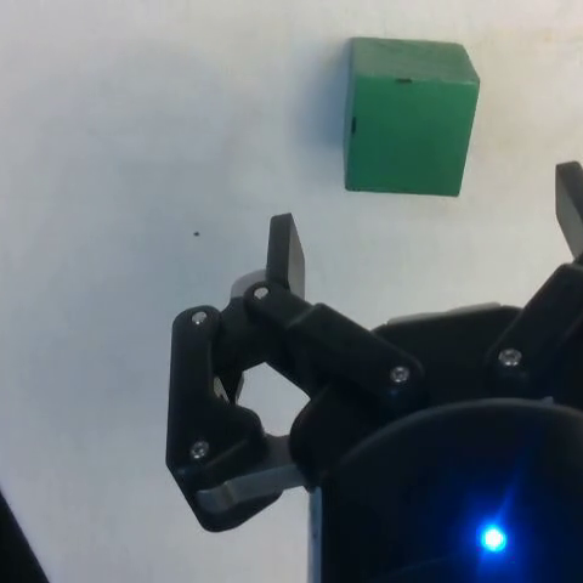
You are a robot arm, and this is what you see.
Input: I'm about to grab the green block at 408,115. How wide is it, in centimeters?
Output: Looks like 5.0 cm.
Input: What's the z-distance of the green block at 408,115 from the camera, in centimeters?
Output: Maybe 29.0 cm.
